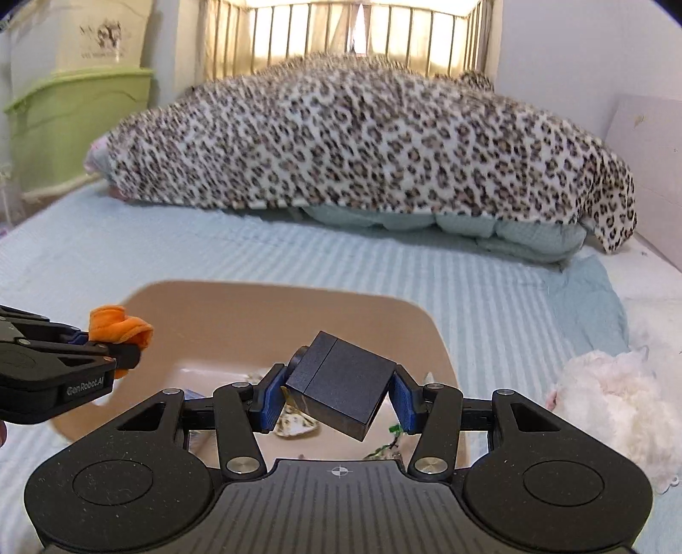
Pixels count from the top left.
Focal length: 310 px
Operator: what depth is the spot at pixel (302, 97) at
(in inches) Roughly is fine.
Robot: Somewhere near 23 in.
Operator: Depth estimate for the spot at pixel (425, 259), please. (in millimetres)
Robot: Its depth is about 592 mm.
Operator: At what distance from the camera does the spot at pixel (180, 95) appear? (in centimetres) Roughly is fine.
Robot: Close to 117 cm.
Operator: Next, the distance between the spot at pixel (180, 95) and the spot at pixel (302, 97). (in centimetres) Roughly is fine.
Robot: approx 107 cm
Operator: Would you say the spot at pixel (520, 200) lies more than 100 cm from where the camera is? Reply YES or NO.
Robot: NO
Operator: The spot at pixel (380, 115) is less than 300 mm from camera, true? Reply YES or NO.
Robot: NO
